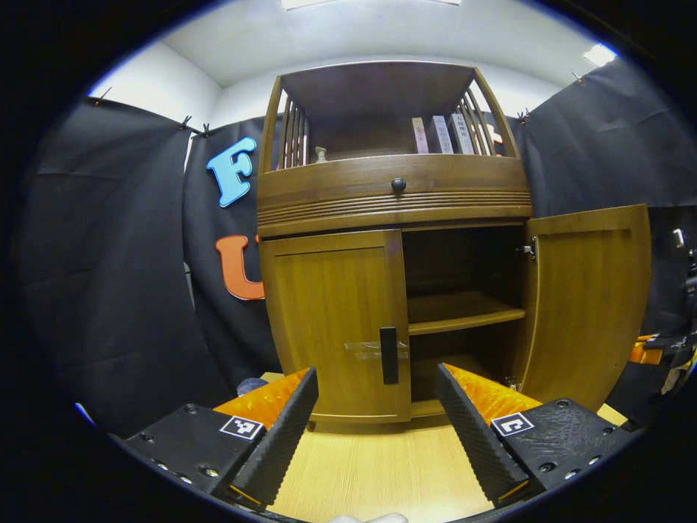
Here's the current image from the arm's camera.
Q1. What's the distance to the wooden shoe cabinet at column 395, row 196 from the camera position, in centimetres?
A1. 38.1 cm.

Q2. is the point at column 213, row 176 nearer to camera compared to the inner shelf at column 464, row 314
A2. No.

Q3. What is the Euclidean distance between the point at column 475, row 362 and the wooden shoe cabinet at column 395, row 196, in centimetres?
A3. 61.7 cm.

Q4. distance from camera to the black vertical handle at column 389, row 355, in centimetres?
A4. 38.8 cm.

Q5. Depth check: is the point at column 484, row 207 in front of the point at column 229, row 205 from the camera's point of view?
A5. Yes.

Q6. Next, the distance between the point at column 225, row 235 and the inner shelf at column 464, row 314. Use centimetres.
A6. 90.3 cm.

